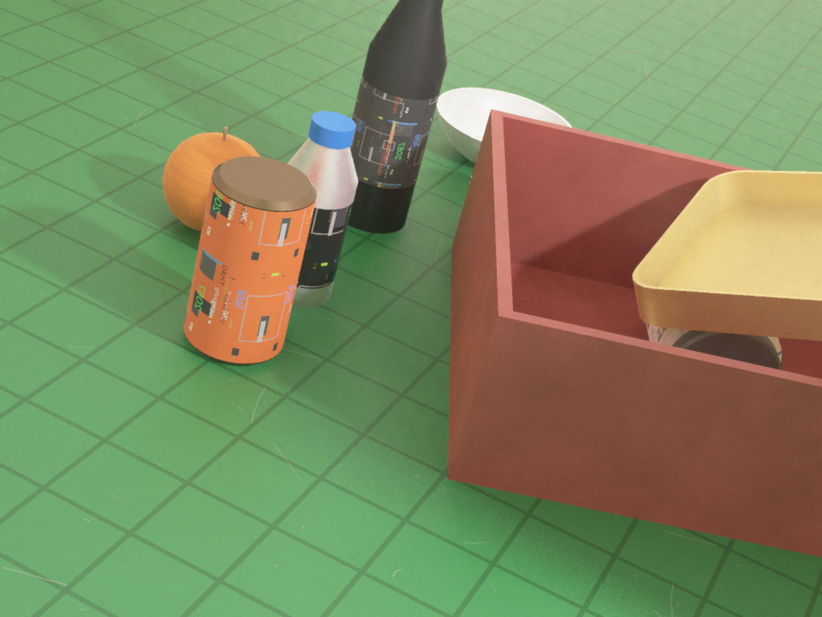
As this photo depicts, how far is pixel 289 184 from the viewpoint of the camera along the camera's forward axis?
926mm

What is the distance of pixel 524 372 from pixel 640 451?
9.1 centimetres

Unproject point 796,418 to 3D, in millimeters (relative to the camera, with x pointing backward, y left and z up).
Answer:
(-882, -228, -65)

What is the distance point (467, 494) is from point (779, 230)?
1.061ft

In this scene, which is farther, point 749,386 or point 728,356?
point 728,356

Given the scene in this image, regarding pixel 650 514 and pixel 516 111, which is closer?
pixel 650 514

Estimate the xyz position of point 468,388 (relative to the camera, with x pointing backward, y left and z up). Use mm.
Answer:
(-909, -35, -49)

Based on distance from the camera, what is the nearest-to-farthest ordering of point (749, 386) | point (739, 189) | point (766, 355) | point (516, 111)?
point (749, 386)
point (766, 355)
point (739, 189)
point (516, 111)

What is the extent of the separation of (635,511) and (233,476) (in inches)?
9.80

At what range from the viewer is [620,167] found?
1.122 metres

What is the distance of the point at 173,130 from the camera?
4.035 feet

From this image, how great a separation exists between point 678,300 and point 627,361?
4.71 inches

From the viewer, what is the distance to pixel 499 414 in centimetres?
88.7

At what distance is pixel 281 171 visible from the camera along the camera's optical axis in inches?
36.93

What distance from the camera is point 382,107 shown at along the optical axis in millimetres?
1107

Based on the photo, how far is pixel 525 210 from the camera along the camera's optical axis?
3.749 ft

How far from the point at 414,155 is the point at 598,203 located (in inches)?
5.70

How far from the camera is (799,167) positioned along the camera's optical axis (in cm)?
148.5

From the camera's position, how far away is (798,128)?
1.579m

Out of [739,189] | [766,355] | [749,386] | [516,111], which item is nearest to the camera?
[749,386]

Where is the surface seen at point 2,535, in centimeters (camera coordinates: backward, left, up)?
(-78.1, 21.4, -11.9)

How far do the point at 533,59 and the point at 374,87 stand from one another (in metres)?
0.500
